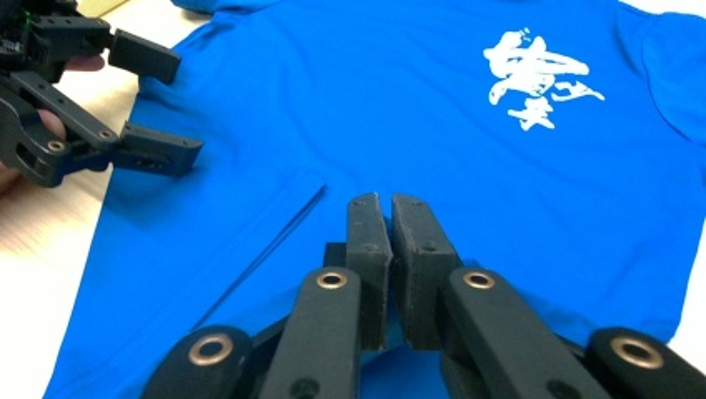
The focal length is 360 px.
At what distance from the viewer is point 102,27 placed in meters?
0.216

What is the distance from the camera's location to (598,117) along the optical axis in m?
0.208

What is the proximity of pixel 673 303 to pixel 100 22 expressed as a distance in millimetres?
330

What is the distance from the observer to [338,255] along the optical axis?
9.5cm

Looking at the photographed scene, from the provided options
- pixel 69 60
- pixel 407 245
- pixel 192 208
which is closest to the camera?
pixel 407 245

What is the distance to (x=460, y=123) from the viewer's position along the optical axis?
0.214m

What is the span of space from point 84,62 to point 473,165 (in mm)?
245

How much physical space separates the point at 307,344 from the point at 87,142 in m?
0.161

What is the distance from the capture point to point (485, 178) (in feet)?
0.625

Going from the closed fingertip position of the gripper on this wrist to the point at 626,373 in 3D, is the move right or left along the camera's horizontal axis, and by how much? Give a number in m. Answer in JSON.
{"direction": "right", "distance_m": 0.031}

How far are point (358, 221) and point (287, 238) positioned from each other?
0.292ft

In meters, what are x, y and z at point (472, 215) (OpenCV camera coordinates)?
(0.059, 0.008, 0.179)

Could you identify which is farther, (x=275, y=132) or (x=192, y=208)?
(x=275, y=132)

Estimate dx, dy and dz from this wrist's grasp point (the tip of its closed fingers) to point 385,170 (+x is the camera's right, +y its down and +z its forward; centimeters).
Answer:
(0.9, -2.2, 8.6)

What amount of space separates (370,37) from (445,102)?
88 mm

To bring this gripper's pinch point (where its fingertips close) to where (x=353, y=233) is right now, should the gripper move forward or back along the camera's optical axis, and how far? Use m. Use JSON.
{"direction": "back", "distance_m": 0.022}

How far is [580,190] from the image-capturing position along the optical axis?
0.595 ft

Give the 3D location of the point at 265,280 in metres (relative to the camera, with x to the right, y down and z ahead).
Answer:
(-0.040, 0.038, 0.168)

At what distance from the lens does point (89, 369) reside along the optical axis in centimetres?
14.8

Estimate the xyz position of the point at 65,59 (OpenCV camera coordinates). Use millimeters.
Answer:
(-166, -81, 208)

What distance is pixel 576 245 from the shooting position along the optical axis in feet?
0.542

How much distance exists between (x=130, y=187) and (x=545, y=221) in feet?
0.726

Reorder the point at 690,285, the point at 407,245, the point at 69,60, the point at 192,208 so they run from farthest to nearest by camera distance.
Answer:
the point at 69,60
the point at 192,208
the point at 690,285
the point at 407,245

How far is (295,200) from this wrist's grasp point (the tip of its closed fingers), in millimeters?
86

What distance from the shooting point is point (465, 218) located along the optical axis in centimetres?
17.8

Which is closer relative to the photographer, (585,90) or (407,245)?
(407,245)

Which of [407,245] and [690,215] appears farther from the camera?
[690,215]
